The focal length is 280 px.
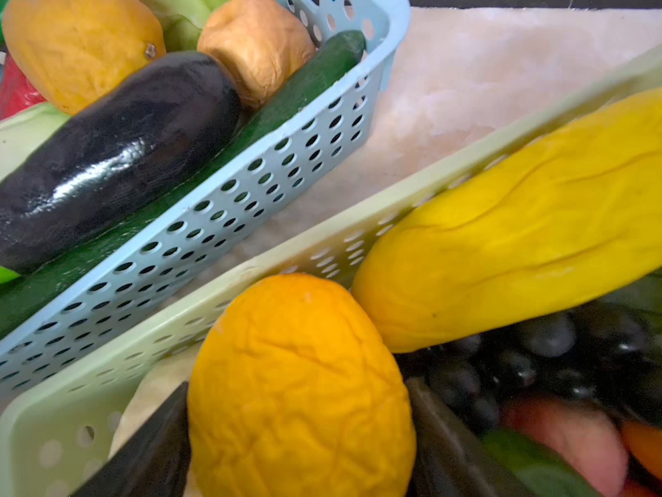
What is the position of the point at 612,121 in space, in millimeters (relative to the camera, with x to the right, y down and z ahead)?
(78, -34, 87)

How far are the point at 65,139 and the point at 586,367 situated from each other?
214 millimetres

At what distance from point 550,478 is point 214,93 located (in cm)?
16.2

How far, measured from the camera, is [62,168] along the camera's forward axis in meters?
0.10

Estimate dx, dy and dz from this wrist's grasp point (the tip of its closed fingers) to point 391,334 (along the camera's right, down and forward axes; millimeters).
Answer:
(34, -16, 14)

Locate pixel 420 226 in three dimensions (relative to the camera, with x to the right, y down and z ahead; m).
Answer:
(0.031, -0.008, 0.104)

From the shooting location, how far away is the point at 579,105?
0.10 metres

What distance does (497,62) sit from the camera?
0.643ft

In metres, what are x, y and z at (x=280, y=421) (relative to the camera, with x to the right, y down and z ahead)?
(-0.012, 0.038, 0.066)

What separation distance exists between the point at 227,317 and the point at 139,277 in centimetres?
7.4

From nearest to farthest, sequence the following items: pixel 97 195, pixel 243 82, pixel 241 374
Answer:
pixel 241 374 → pixel 97 195 → pixel 243 82

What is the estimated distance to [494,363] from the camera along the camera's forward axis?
12.3 centimetres

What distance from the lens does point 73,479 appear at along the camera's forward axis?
0.11 meters

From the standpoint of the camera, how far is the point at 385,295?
4.22 inches

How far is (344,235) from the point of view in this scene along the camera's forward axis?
104mm

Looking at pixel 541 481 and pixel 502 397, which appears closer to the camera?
pixel 541 481

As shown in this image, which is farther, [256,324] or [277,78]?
[277,78]

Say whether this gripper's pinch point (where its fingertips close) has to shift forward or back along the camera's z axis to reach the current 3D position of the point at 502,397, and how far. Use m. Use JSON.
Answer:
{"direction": "forward", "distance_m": 0.032}

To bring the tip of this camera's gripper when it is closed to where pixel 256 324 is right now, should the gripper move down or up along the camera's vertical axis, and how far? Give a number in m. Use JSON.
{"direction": "up", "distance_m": 0.026}

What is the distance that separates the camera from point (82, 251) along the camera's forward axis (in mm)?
111

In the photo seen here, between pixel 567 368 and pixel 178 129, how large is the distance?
0.562 feet

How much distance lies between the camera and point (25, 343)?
10.9cm

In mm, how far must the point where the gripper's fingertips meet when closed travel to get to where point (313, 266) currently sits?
44

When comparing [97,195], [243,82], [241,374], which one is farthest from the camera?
[243,82]

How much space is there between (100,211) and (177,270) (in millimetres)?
49

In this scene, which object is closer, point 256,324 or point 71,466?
point 256,324

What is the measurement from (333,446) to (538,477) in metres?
0.07
